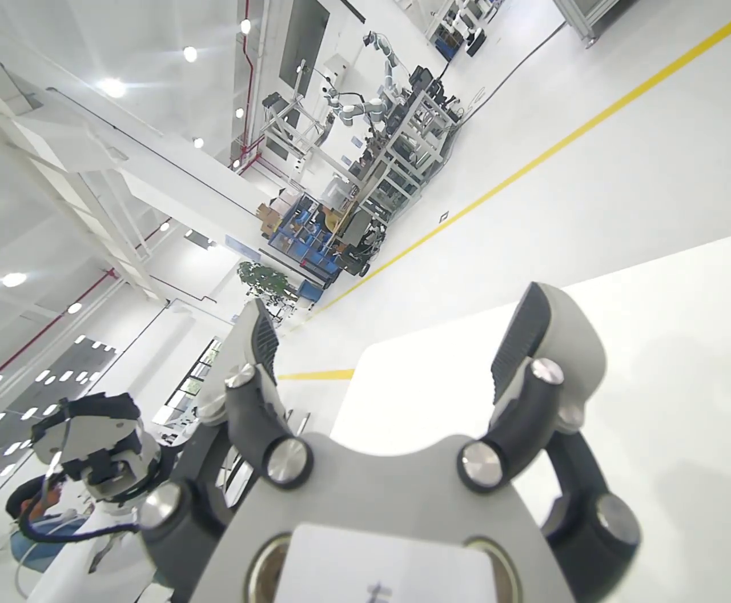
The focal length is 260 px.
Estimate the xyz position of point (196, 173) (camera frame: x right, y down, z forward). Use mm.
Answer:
(-3694, -2105, 4919)

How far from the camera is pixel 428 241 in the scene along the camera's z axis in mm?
2614

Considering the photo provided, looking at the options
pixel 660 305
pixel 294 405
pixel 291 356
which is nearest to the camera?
pixel 660 305

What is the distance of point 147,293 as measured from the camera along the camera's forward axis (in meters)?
5.991

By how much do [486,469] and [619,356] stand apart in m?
0.296

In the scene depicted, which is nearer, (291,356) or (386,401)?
(386,401)

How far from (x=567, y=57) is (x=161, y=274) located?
26.995ft

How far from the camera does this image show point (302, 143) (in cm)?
415.6

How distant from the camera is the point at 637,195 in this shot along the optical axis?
1.065 meters

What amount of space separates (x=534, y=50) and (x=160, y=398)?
8482mm

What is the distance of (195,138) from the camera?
5596 millimetres

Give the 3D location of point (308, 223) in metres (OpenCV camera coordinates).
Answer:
(-1.609, -1.193, 5.187)

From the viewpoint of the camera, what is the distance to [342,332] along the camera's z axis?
3.276m

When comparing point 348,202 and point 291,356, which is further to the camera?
point 291,356

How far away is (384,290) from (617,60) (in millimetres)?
2513

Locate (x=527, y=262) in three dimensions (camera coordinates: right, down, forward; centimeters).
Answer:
(75.4, -10.2, 136.0)

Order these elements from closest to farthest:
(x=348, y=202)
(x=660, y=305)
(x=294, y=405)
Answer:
(x=660, y=305), (x=294, y=405), (x=348, y=202)

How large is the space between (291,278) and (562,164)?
5.400 m

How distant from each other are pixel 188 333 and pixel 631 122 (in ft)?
25.312

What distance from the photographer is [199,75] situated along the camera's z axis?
16.013 feet

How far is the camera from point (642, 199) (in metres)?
1.037

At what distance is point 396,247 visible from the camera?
3358mm

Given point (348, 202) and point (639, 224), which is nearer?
point (639, 224)
